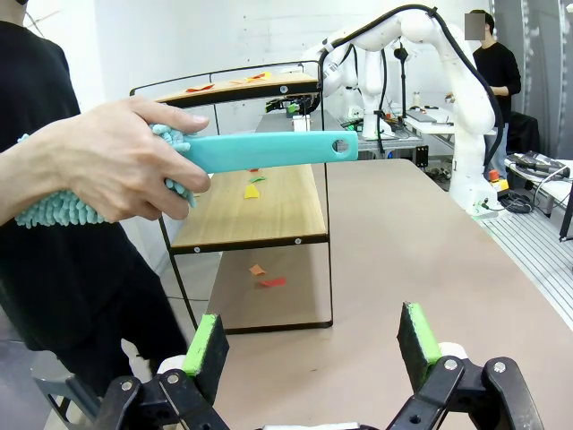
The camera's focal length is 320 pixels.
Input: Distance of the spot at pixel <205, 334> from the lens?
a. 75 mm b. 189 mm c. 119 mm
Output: c. 119 mm
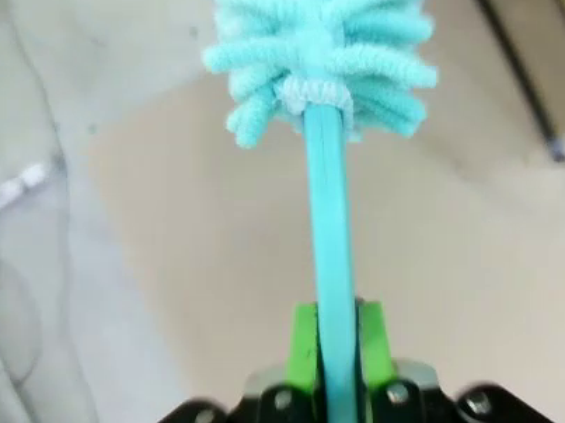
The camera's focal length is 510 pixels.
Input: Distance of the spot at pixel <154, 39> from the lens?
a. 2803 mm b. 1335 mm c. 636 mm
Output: b. 1335 mm
